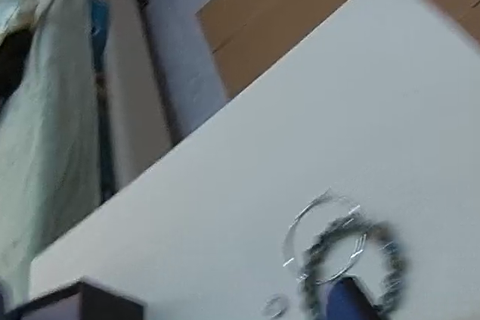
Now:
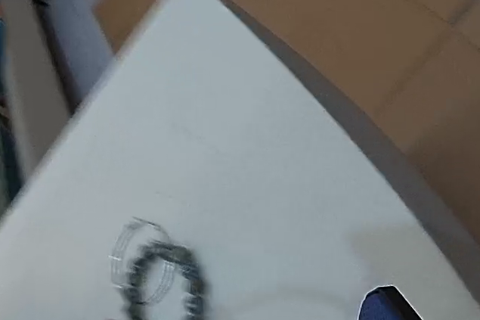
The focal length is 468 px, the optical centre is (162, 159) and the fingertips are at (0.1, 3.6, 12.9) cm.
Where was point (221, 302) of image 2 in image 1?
[424, 283]
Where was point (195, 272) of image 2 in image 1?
[397, 251]
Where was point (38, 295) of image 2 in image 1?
[171, 264]
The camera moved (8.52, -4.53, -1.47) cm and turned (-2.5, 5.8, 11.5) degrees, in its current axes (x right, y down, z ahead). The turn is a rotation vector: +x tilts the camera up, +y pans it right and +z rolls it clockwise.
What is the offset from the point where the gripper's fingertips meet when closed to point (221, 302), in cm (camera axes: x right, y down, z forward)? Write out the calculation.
Match in image 1: (424, 283)
Lens distortion: too large to triangulate
Depth ≈ 22.6 cm
Right of the camera ≈ 3.0 cm
Down from the camera ≈ 7.2 cm
Offset = (right, down, depth) - fingertips = (3.0, 7.2, 22.6) - (0.1, 3.6, 12.9) = (2.9, 3.6, 9.7) cm
Between the fingers? no
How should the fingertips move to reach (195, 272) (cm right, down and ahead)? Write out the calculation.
Match in image 1: (397, 251)
Lens distortion: too large to triangulate
Depth ≈ 24.2 cm
Right of the camera ≈ 1.8 cm
Down from the camera ≈ 6.0 cm
Offset = (right, down, depth) - fingertips = (1.8, 6.0, 24.2) - (0.1, 3.6, 12.9) = (1.7, 2.4, 11.3) cm
Between the fingers? no
